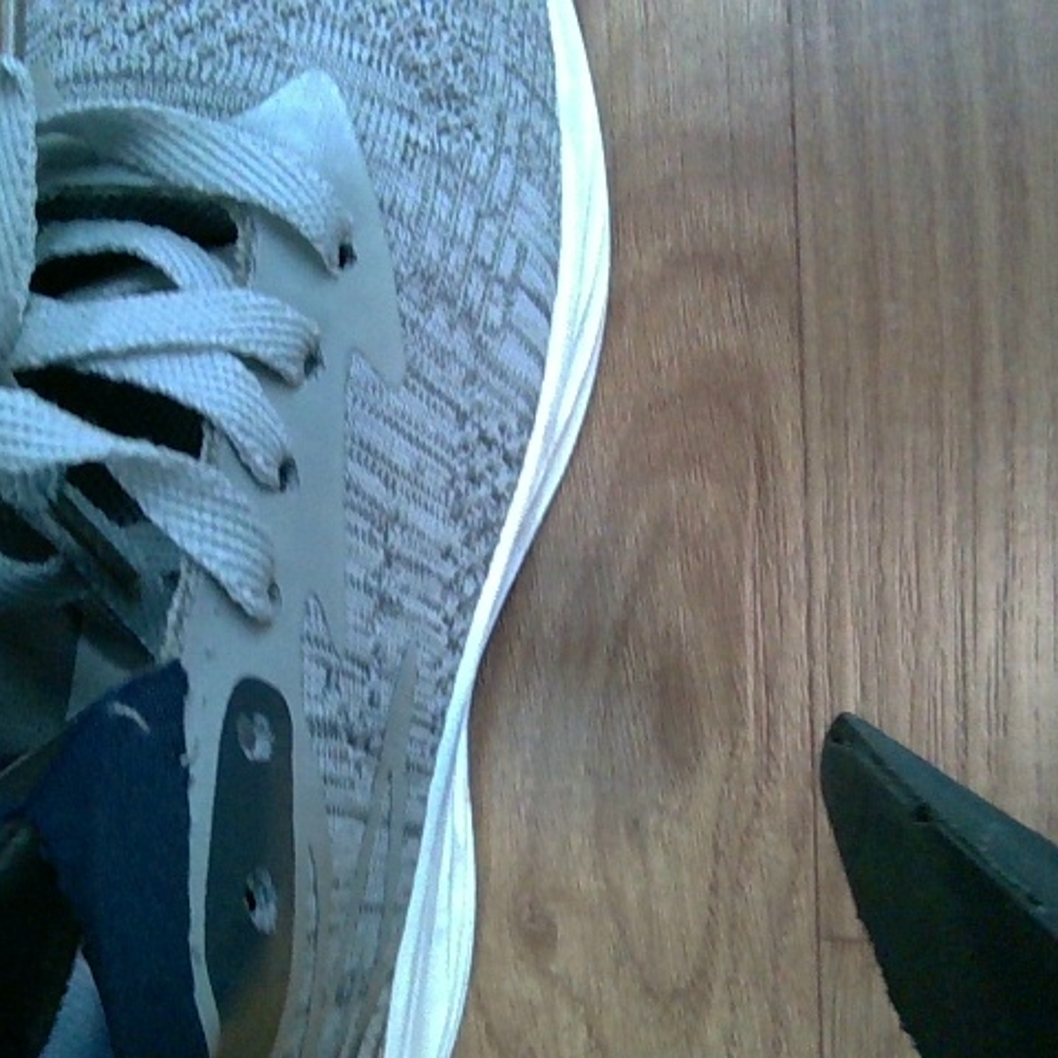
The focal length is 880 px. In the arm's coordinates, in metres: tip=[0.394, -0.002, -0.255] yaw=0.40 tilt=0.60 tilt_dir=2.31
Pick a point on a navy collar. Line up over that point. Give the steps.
Navy collar: pixel (115, 838)
Where the gripper would land: (520, 673)
Error right in the image ≈ -0.022 m
Error up in the image ≈ -0.003 m
Image right, in the arm's axes = (cos(yaw), sin(yaw)) = (cos(0.40), sin(0.40)) = (0.921, 0.389)
Image up, in the arm's axes = (-sin(yaw), cos(yaw)) = (-0.389, 0.921)
Move = error right · image right + error up · image up = -0.022 · (0.921, 0.389) + (-0.003) · (-0.389, 0.921) = (-0.019, -0.011) m
Goal = tip + move = (0.394, -0.002) + (-0.019, -0.011) = (0.375, -0.013) m
Length of the move = √((-0.019)² + (-0.011)²) = 0.022 m
Lined up before the move (within 0.02 m)? 0.022 ≥ 0.02, so no
